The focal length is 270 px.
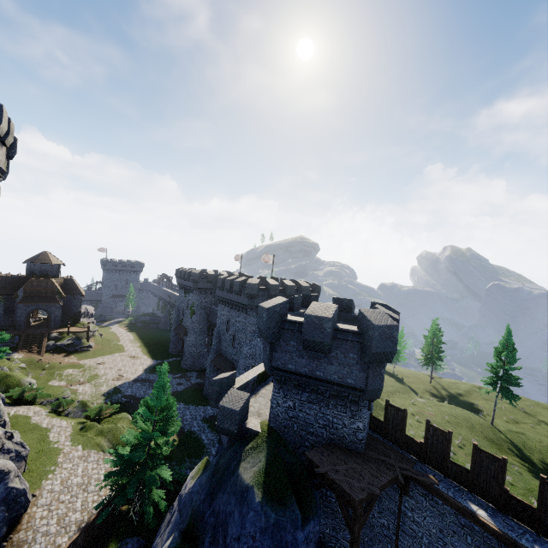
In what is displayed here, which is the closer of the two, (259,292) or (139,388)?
(259,292)

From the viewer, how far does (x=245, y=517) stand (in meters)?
11.8

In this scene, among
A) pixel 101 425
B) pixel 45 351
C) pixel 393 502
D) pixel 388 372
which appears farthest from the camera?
pixel 388 372

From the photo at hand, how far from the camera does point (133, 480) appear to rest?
56.7 feet

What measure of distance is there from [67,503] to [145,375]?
2572 cm

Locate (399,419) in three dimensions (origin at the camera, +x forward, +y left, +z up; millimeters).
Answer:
(13883, -6356, -7397)

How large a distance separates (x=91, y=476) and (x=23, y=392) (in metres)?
16.6

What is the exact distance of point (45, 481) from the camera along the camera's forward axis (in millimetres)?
19641

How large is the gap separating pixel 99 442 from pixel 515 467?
45254mm

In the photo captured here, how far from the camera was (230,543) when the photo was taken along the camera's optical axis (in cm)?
1172

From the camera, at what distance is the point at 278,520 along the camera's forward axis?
11133 mm

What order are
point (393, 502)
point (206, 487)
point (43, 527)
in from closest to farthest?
point (393, 502) < point (206, 487) < point (43, 527)

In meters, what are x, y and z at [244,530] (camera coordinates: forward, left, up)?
(11.50, 1.24, -10.76)

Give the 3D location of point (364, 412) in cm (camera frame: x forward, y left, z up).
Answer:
(1299, -428, -656)

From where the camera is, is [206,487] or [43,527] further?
[43,527]

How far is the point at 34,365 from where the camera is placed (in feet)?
135

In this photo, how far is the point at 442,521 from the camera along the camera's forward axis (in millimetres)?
11164

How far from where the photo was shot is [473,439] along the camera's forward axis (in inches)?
1405

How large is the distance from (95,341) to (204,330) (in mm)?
23809

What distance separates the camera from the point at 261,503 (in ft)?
38.0

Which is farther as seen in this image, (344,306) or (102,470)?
(102,470)

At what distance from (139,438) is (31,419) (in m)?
15.7

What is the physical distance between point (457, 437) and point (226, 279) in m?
36.7
